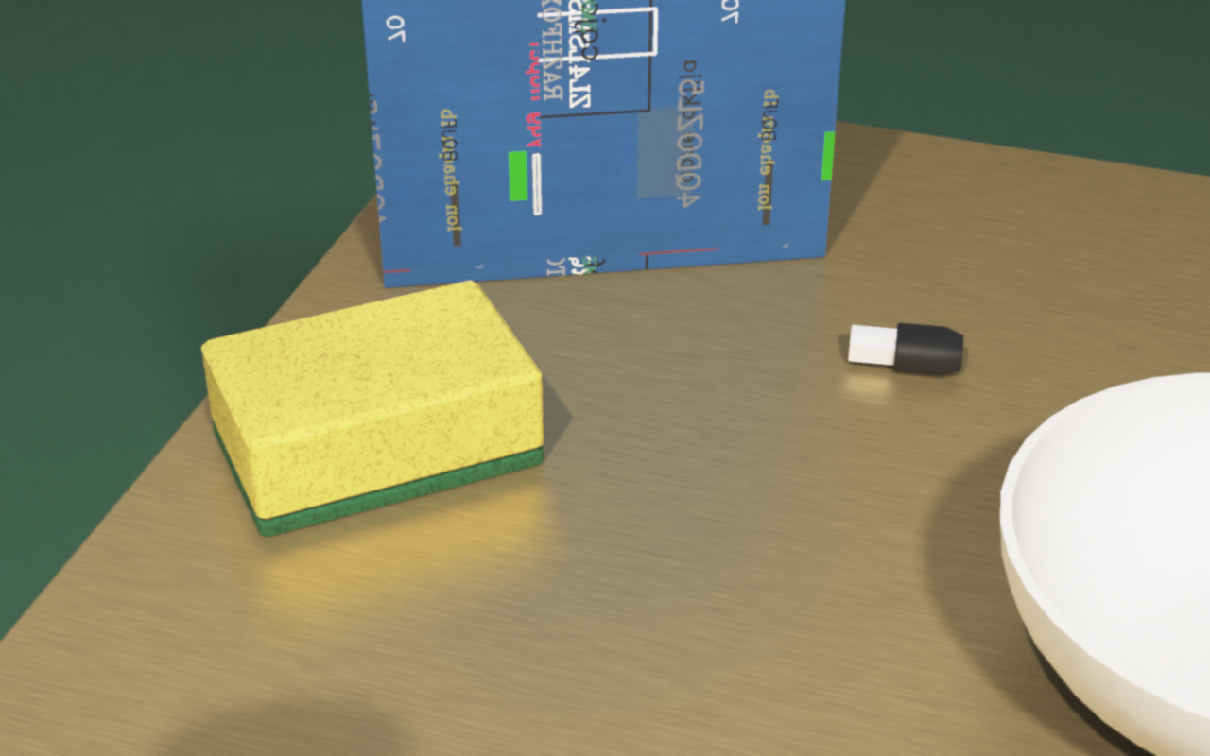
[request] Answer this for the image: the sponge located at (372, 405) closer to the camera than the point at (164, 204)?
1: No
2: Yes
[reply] 2
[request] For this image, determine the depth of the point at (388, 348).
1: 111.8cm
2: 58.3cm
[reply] 2
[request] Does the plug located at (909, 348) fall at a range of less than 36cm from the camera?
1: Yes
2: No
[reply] 2
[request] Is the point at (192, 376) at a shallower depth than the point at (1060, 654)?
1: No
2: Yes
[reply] 1
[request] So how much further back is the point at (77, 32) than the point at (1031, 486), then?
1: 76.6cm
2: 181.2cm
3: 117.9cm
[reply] 2
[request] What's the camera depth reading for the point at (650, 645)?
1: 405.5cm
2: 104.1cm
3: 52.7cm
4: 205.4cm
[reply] 3
